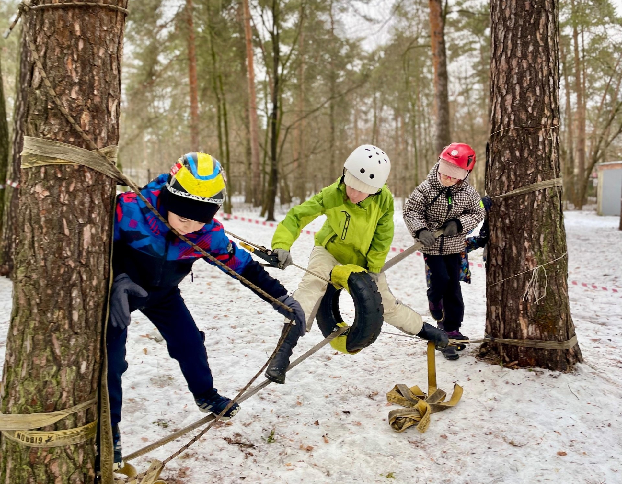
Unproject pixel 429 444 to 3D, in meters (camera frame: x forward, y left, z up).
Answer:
(2.58, -0.68, -1.16)

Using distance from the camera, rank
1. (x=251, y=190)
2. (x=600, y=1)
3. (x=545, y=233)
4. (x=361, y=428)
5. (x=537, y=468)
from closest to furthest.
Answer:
(x=537, y=468)
(x=361, y=428)
(x=545, y=233)
(x=600, y=1)
(x=251, y=190)

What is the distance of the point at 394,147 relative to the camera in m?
32.5

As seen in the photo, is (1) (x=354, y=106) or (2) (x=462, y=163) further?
(1) (x=354, y=106)

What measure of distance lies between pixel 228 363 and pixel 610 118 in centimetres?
1299

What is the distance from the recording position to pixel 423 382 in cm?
333

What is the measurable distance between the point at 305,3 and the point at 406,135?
1845 cm

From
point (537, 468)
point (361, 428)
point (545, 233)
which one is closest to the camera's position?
point (537, 468)

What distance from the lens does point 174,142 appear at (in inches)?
1157

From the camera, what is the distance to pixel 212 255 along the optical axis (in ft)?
7.67

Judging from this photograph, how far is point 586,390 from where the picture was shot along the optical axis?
118 inches

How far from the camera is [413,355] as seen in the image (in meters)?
3.87

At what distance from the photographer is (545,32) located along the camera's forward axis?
3.31 metres

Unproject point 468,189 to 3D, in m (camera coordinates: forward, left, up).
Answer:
(3.67, -1.28, 0.42)

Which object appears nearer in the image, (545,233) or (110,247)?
(110,247)

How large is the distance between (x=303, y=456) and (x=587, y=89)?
20.6m

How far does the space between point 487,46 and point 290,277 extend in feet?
51.5

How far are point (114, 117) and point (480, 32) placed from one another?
15.8m

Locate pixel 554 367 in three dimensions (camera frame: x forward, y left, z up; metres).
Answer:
(3.24, -1.75, -0.90)

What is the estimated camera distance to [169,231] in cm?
214

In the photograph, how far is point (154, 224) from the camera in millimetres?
2098

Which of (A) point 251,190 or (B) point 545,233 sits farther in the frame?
(A) point 251,190

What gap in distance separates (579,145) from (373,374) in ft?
58.9
